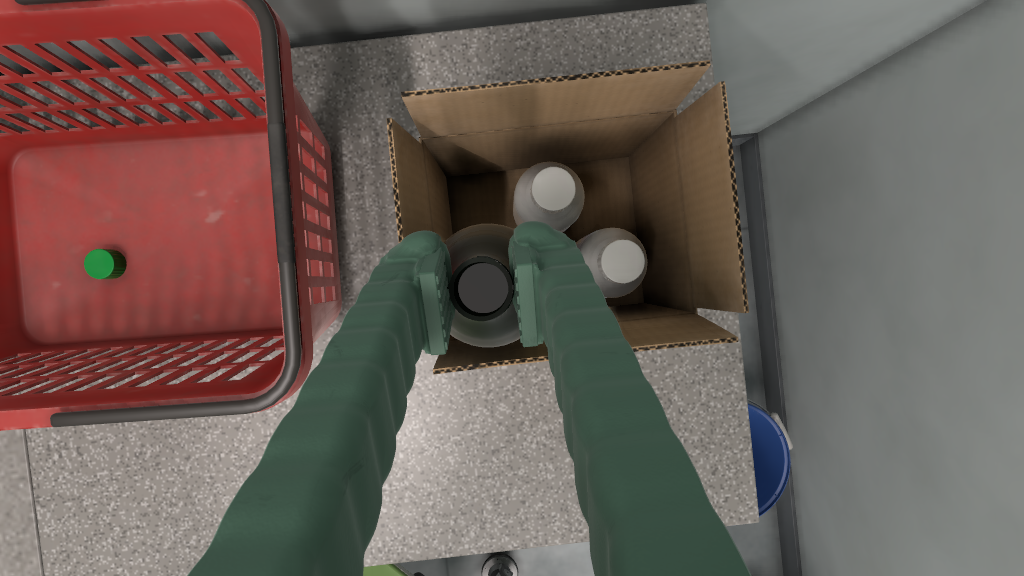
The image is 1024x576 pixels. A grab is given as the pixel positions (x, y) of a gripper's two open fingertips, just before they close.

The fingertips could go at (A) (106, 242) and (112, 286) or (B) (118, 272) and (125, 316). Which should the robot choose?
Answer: A

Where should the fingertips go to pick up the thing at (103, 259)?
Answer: [[110, 239], [110, 288]]

